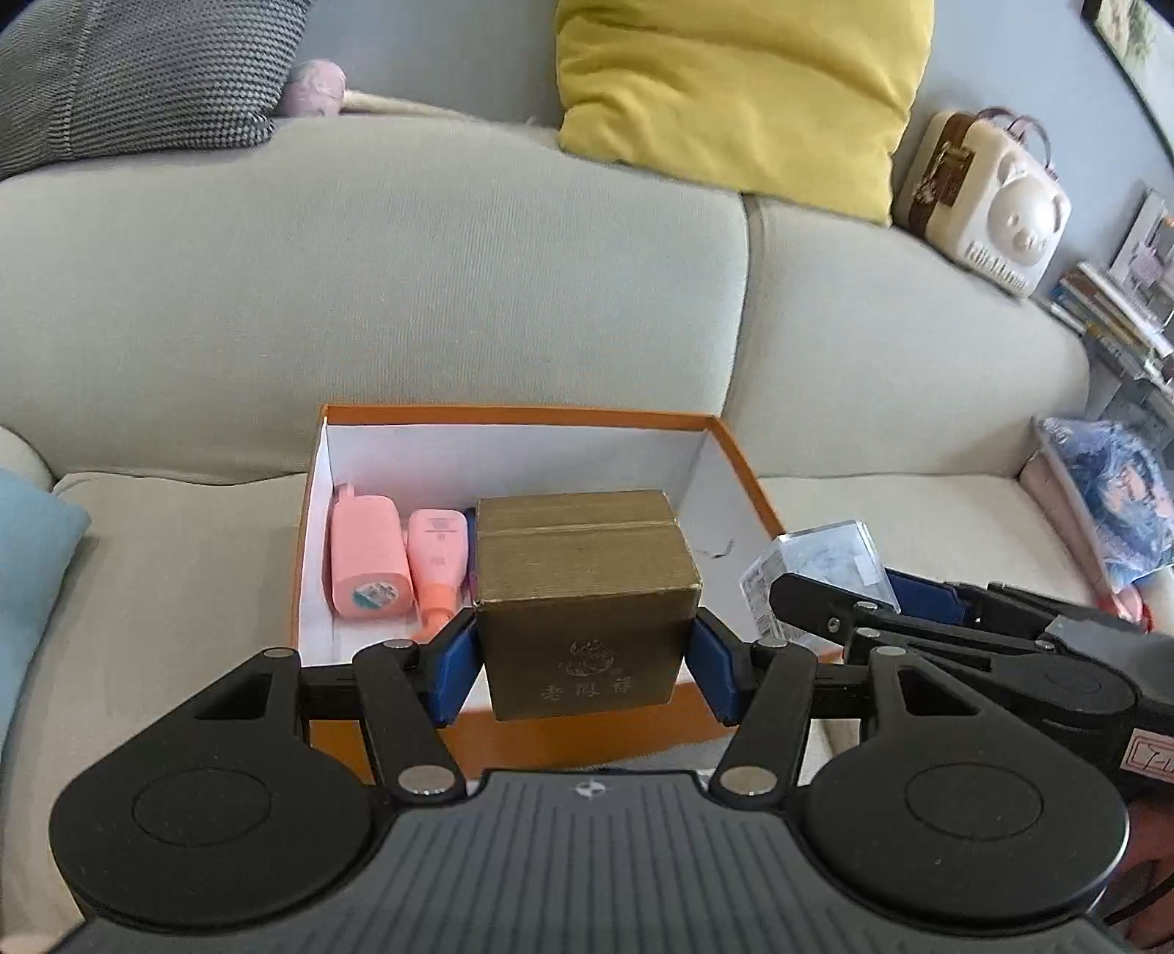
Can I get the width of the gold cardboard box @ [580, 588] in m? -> Width-wise, the gold cardboard box @ [580, 588] comes in at 0.052 m.
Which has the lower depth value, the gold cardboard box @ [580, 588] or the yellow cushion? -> Looking at the gold cardboard box @ [580, 588] and the yellow cushion, the camera sits closer to the gold cardboard box.
